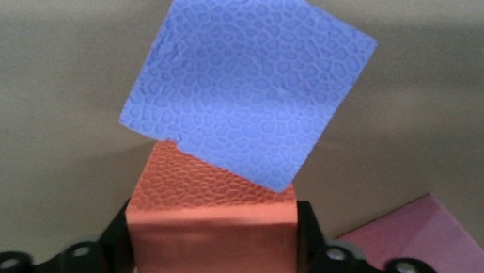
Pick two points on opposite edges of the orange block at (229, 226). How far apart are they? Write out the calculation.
Real span ≈ 5.7 cm
Opposite edges: (128, 226), (297, 226)
Span in the image = 297 − 128 = 169 px
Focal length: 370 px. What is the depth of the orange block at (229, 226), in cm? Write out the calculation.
Depth = focal length × real span / span in the image = 370 × 5.7 / 169 = 12.5 cm
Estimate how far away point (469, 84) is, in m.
0.176
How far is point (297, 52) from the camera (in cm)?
10.4
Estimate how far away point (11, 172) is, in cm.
18.0
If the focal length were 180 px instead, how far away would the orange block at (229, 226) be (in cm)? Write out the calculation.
Depth = focal length × real span / span in the image = 180 × 5.7 / 169 = 6.1 cm
